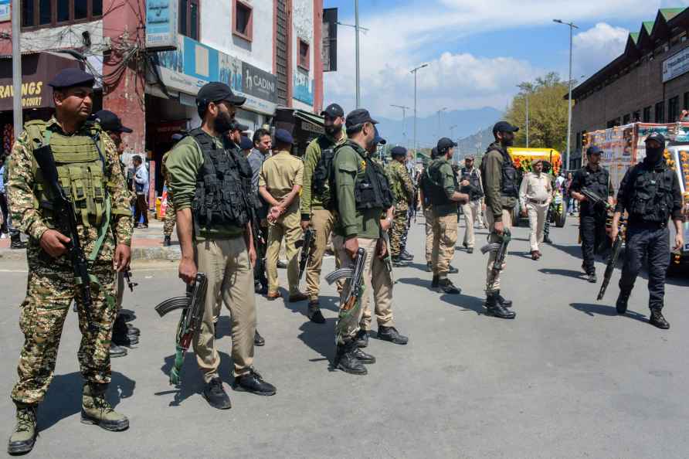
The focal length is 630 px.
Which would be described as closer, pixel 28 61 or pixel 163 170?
pixel 163 170

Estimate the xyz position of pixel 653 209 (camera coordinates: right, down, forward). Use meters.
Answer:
(3.14, -0.21, 6.41)

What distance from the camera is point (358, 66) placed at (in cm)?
2553

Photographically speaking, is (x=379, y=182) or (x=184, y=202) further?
(x=379, y=182)

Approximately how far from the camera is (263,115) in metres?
22.0

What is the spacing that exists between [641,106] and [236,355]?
36750 millimetres

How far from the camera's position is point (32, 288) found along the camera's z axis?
3.46m

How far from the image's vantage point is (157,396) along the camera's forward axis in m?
4.19

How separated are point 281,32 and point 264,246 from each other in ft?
53.9

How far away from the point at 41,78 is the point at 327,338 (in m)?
12.8

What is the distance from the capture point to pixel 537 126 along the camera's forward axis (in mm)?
62875

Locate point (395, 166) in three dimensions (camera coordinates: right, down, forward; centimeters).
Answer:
(80, -100, 1003)

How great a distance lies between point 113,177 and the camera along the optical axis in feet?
12.3

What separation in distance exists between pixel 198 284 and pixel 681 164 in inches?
310

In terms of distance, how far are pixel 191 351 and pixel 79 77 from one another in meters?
2.54

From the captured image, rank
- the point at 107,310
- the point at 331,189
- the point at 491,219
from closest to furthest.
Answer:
the point at 107,310
the point at 331,189
the point at 491,219

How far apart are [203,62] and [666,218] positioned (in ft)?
46.5

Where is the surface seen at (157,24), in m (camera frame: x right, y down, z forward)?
(-4.47, -4.89, 15.08)

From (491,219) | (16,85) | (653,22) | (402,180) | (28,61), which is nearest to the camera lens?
(491,219)

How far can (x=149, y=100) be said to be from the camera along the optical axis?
17.7 m

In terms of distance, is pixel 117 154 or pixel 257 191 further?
pixel 257 191

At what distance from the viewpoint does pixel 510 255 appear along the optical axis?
11.7 m

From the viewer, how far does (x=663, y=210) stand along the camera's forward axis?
252 inches
